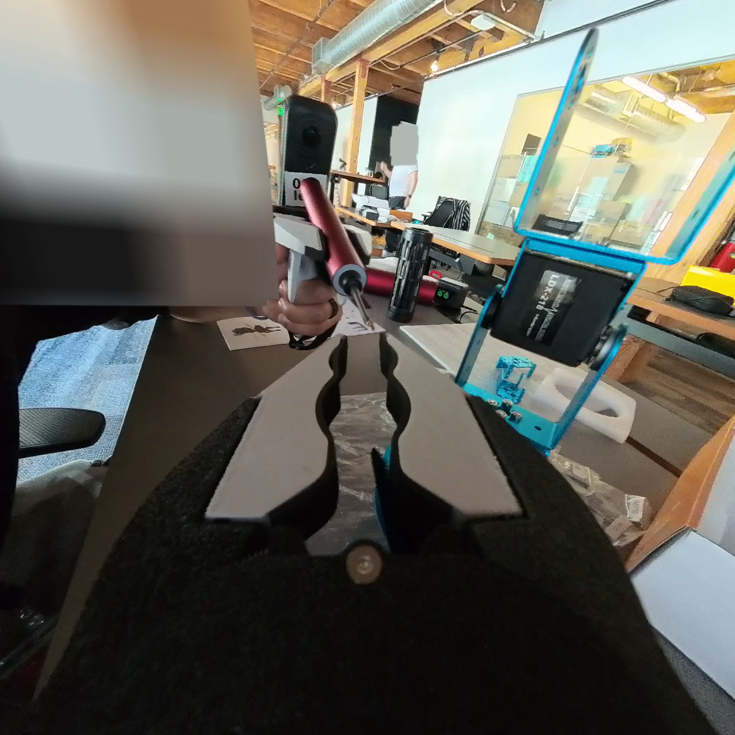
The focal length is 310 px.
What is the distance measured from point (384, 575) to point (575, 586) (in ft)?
0.107

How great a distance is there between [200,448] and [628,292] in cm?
15.4

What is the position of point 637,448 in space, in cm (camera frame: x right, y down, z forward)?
(35.6, 10.7, 40.7)

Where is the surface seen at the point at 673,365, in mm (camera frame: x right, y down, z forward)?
(2835, -16, 2860)

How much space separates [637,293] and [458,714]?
1.437m

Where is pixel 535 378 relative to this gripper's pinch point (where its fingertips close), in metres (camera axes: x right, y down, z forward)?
(0.285, 0.033, 0.369)

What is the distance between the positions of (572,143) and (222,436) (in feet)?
18.133

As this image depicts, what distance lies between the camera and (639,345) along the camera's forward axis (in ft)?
7.111

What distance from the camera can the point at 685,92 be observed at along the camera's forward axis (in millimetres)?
3055

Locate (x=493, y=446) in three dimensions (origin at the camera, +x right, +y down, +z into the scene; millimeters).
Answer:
(32, 20, 78)

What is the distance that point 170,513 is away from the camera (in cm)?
6.3

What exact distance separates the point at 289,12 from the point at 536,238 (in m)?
7.494

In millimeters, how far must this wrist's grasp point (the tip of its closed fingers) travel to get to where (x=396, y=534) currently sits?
147

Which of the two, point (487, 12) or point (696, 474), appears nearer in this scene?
point (696, 474)

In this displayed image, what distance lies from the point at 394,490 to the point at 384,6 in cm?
581.6

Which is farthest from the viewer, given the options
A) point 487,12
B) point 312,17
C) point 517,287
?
point 312,17

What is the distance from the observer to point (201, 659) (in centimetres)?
4.2

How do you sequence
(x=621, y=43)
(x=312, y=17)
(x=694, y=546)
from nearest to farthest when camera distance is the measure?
(x=694, y=546) < (x=621, y=43) < (x=312, y=17)

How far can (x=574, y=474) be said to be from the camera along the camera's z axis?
0.341 metres

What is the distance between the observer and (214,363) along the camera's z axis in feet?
1.383

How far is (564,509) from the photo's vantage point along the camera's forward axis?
0.209 ft

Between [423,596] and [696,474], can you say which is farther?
[696,474]

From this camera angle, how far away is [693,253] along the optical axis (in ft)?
6.151

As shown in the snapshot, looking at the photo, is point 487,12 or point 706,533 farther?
point 487,12

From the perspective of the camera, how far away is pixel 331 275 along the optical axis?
0.167 metres

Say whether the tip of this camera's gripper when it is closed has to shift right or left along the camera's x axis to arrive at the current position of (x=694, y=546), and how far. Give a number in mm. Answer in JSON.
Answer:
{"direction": "right", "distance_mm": 208}

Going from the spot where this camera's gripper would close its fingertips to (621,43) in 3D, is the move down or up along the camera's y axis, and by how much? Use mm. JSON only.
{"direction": "up", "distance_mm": 3473}
